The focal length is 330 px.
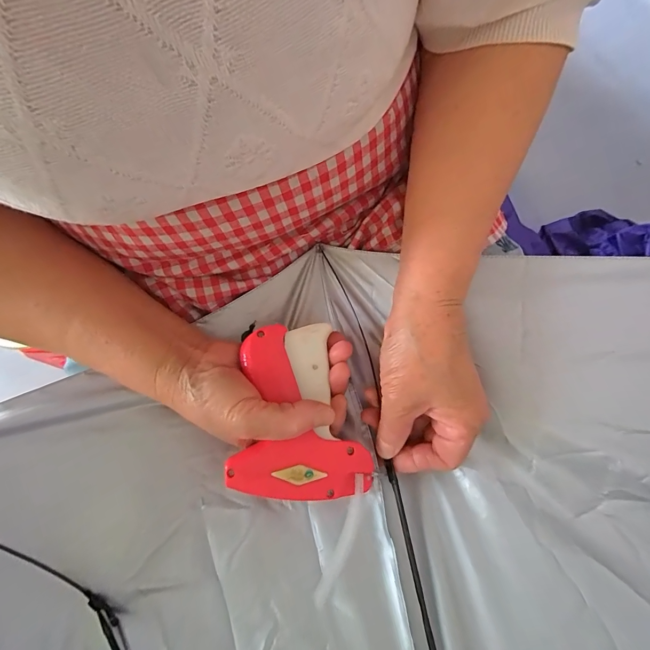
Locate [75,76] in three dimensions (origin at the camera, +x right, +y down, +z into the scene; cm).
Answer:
(-8.5, -8.5, 11.0)

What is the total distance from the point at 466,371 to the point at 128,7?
0.220 meters

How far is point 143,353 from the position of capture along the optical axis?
8.61 inches

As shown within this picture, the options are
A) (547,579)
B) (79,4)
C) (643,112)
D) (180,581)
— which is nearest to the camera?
(79,4)

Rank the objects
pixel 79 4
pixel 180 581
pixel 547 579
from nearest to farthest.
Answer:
pixel 79 4 < pixel 547 579 < pixel 180 581

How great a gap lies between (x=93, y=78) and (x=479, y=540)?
0.317 m

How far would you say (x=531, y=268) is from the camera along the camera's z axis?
9.28 inches

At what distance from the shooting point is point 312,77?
14.4cm

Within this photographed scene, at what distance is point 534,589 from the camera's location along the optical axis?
20.1 cm

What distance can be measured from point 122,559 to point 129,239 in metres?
0.220

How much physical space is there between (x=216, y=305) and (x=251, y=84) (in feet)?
0.583

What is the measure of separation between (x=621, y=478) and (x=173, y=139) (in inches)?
12.66

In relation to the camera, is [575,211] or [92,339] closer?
[92,339]

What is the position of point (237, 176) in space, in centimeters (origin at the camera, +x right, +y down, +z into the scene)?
(-4.7, -8.0, 17.5)

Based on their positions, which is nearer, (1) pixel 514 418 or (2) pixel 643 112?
(1) pixel 514 418

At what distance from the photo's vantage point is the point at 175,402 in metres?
0.218

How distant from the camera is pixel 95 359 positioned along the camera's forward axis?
21.9cm

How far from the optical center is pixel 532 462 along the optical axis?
8.99 inches

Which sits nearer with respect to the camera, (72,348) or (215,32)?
(215,32)

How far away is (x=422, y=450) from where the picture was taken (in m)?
0.230

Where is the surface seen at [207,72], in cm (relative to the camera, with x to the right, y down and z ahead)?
(-4.5, -9.6, 12.4)

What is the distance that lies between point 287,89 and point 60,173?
0.103 metres

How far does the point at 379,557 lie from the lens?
22.0 centimetres
